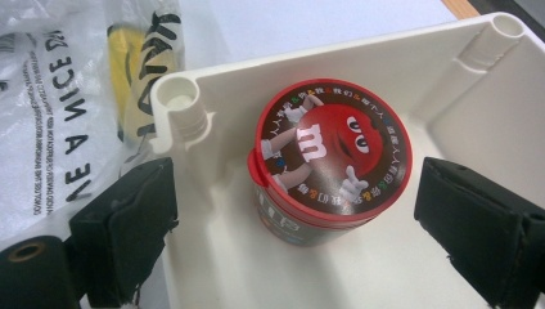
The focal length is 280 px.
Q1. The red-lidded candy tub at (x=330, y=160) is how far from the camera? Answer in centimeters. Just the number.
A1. 10.6

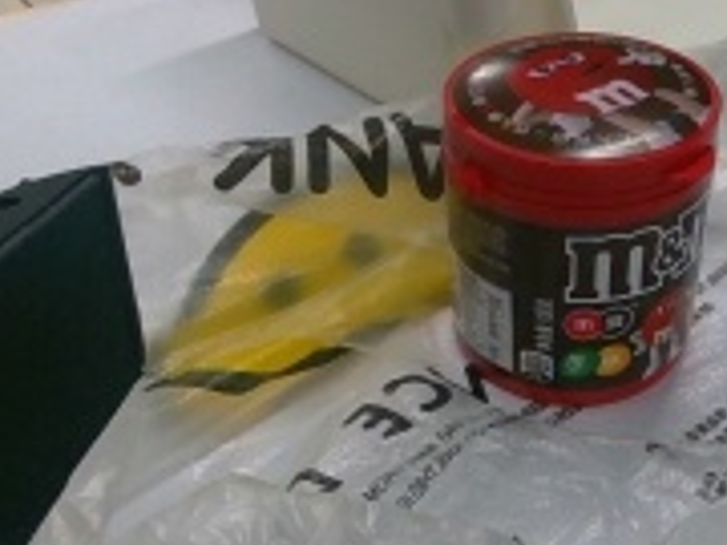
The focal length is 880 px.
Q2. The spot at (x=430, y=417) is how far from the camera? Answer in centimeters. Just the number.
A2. 20.4

